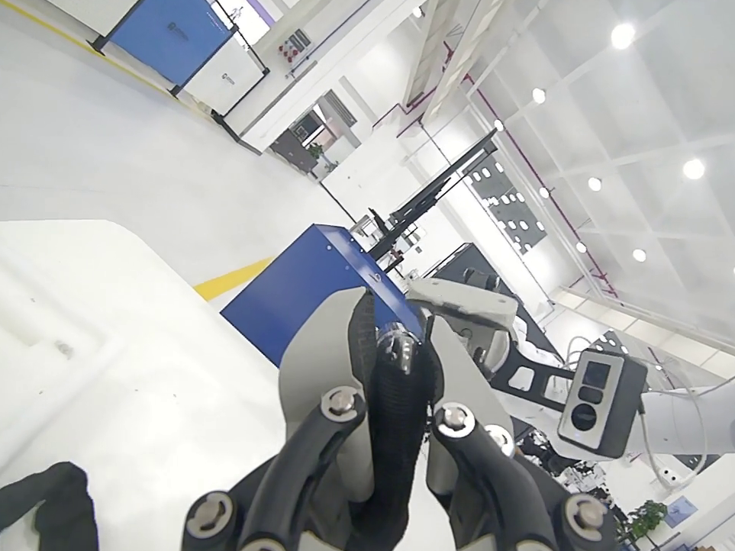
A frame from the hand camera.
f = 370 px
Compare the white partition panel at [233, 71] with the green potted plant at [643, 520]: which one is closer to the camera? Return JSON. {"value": "white partition panel"}
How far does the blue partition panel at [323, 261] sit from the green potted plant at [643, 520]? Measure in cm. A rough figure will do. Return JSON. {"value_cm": 783}
